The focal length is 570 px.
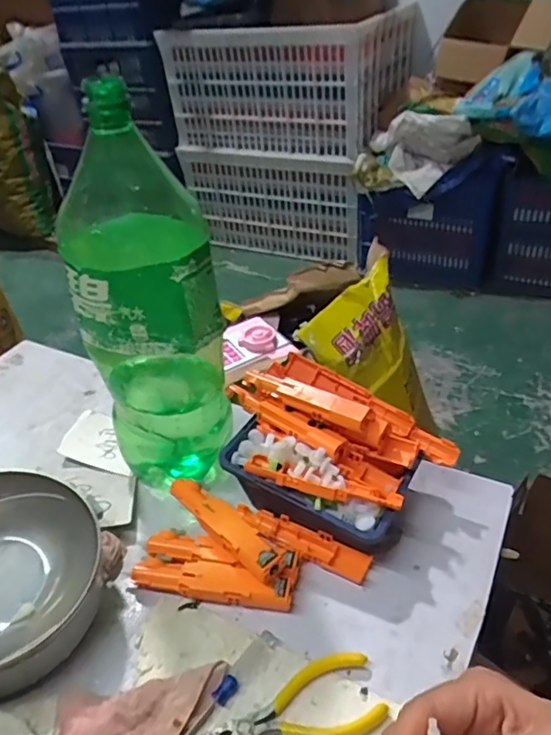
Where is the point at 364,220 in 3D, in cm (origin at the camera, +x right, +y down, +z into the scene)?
(28.5, -47.0, 180.8)

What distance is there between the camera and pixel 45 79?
1.954m

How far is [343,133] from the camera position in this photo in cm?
165.9

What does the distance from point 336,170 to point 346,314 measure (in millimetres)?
1254

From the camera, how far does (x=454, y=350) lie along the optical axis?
168.9 centimetres

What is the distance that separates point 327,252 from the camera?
2.042 metres

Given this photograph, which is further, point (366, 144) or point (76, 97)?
point (76, 97)

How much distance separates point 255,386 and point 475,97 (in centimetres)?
124.3

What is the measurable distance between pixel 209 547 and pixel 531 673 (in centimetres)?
83.7

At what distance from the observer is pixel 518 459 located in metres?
1.376

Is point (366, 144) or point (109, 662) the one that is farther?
point (366, 144)

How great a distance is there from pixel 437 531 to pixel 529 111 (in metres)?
1.304

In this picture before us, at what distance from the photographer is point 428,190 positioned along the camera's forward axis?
1638 mm

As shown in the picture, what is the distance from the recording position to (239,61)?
1.632 meters

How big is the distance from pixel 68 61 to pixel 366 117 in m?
1.022

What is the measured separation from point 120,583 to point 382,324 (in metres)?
0.389

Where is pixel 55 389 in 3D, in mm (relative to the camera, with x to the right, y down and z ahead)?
(-243, 24, 625)

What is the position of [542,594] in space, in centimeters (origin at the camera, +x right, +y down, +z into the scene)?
(49.7, 42.1, 105.2)

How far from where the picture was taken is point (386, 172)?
165.6 cm

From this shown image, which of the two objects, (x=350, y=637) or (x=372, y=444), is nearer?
(x=350, y=637)

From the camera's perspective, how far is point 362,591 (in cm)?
41.9

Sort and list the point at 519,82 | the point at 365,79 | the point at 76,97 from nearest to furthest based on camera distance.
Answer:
the point at 519,82 < the point at 365,79 < the point at 76,97

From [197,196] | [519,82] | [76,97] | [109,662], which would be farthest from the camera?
[197,196]
